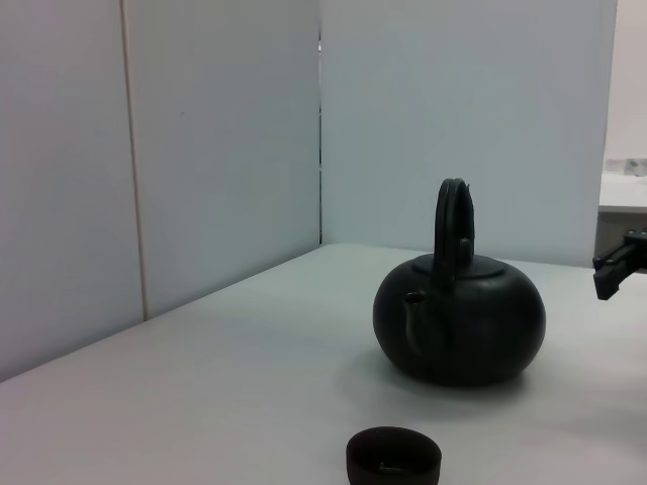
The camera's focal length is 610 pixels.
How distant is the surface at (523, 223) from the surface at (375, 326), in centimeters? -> 44.1 cm.
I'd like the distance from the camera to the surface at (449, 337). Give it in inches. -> 17.3 in.
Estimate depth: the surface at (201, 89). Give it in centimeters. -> 69.0 cm.
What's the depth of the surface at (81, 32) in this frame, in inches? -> 21.4 in.
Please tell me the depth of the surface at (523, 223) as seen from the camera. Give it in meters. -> 0.853 m.
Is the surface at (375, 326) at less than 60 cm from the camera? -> Yes.
